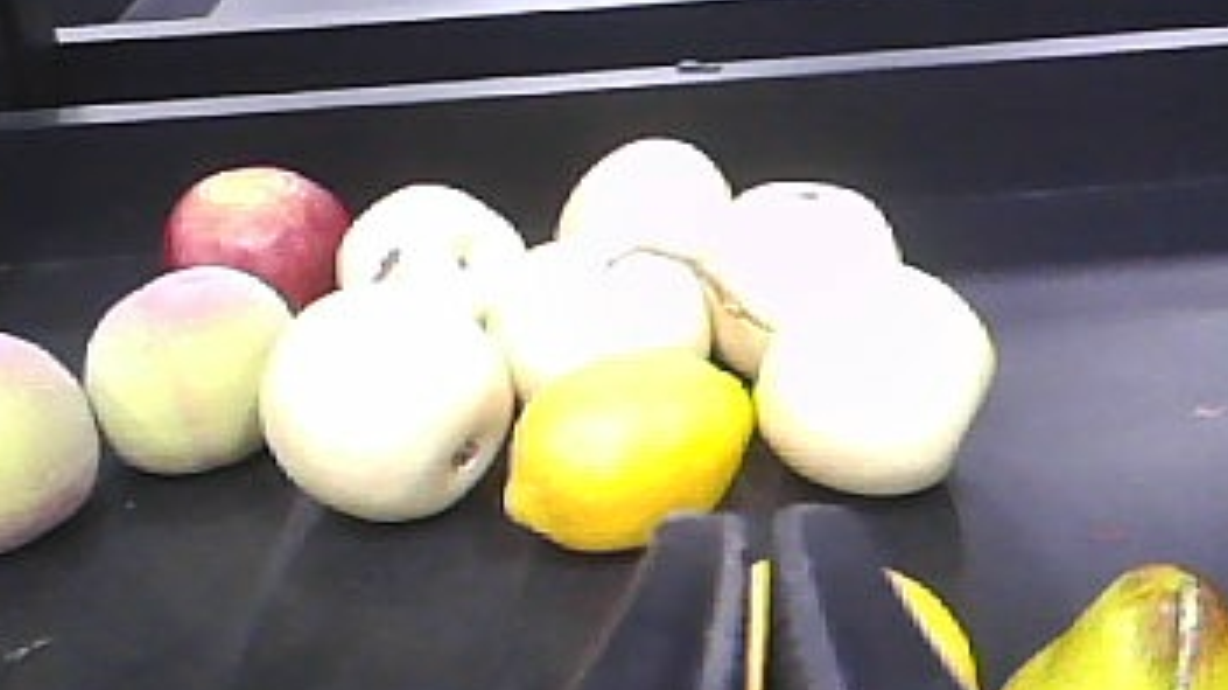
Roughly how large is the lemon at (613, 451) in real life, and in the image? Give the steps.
True size ≈ 7.9 cm
Edge pixels: (512, 451), (743, 451)
Size in the image = 743 - 512 = 231 px
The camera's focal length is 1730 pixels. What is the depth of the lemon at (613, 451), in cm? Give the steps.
Distance = focal length · true size / size in the image = 1730 · 7.9 / 231 = 59.2 cm
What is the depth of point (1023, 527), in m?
0.596
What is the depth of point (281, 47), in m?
0.911
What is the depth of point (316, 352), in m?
0.600
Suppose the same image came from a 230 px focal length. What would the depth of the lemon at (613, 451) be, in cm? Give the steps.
Distance = focal length · true size / size in the image = 230 · 7.9 / 231 = 7.9 cm
